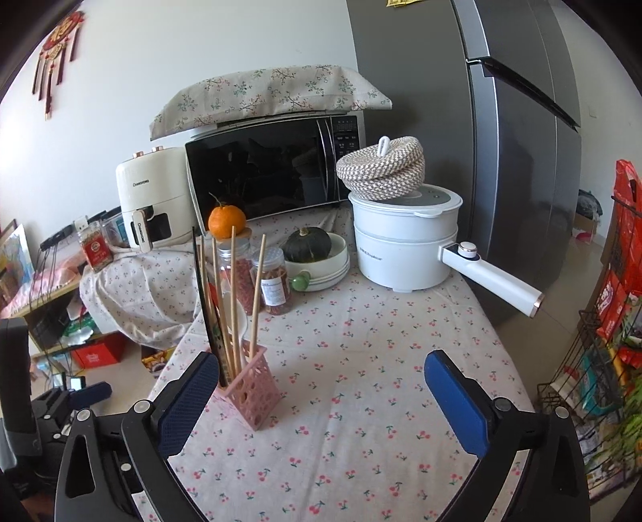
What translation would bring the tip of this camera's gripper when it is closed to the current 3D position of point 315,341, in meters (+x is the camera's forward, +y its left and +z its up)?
(0.273, 0.013, -0.062)

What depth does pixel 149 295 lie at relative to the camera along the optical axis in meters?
0.583

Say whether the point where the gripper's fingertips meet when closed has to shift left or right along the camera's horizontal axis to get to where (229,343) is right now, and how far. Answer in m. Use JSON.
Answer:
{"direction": "left", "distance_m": 0.113}

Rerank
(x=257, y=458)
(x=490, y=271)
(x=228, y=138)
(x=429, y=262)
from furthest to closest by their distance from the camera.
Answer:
1. (x=228, y=138)
2. (x=429, y=262)
3. (x=490, y=271)
4. (x=257, y=458)

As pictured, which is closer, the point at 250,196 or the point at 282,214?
the point at 250,196

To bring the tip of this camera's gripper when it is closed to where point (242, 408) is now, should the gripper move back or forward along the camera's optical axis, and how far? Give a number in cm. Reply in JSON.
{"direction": "forward", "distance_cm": 11.6}

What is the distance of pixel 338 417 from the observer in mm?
282

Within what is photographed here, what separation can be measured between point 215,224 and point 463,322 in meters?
0.519

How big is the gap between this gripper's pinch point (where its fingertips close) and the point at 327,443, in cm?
19.9

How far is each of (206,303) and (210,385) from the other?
0.191 m

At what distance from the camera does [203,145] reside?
46.7 centimetres

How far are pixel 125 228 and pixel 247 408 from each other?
678mm

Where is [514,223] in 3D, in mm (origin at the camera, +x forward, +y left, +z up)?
(481, -490, 151)

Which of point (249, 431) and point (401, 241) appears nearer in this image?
point (249, 431)

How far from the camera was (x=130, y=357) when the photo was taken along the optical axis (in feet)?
2.581

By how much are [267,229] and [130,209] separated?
0.417 m

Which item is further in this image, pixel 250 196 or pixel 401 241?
pixel 250 196

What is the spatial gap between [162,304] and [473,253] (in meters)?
0.775

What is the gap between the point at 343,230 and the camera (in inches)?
29.25

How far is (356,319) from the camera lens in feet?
1.436

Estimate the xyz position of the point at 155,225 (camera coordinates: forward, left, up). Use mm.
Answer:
(562, 468, 159)

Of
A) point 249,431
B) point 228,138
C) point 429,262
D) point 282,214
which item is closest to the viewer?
point 249,431

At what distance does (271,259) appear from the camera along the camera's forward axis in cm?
41.2

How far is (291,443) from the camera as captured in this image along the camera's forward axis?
10.03 inches

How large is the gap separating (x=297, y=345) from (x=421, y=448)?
0.250 metres

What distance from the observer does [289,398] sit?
31.4cm

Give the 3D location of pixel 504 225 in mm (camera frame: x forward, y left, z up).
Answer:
(470, -440, 137)
